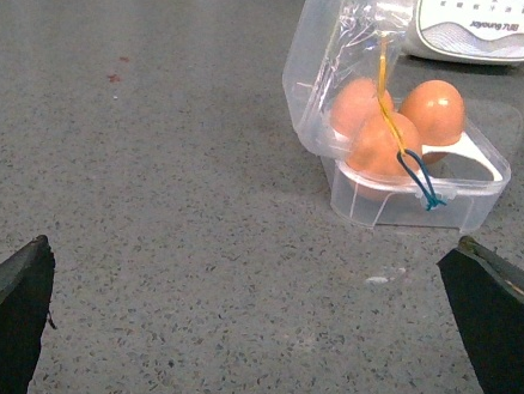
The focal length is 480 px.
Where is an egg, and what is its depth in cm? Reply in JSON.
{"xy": [355, 103], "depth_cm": 24.5}
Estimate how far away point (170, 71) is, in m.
0.46
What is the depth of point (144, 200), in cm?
29.0
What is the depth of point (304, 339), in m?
0.21
